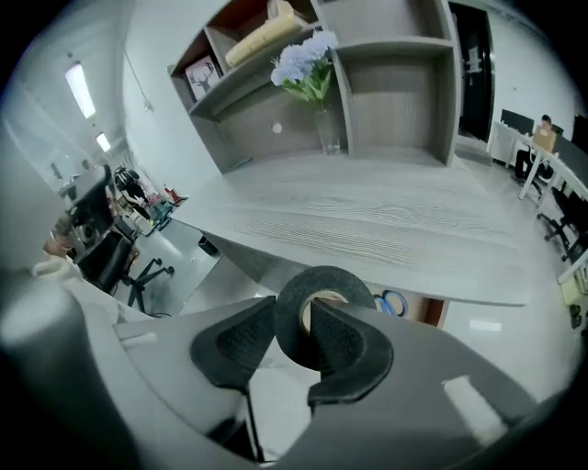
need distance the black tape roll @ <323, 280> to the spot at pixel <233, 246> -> 0.753 m
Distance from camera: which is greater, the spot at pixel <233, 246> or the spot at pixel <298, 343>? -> the spot at pixel <233, 246>
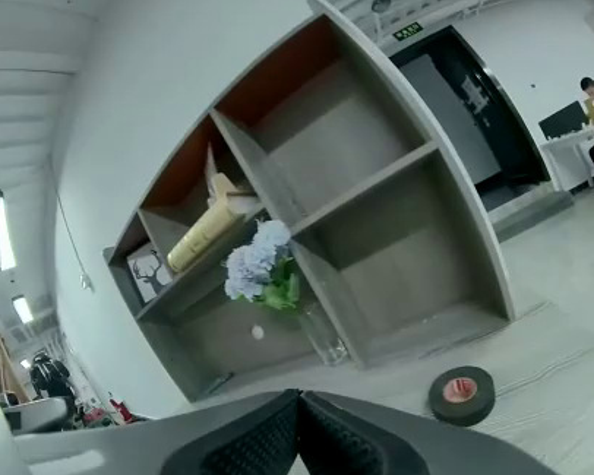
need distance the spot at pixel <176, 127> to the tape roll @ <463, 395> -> 0.867 m
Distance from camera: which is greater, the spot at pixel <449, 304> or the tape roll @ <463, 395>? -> the spot at pixel <449, 304>
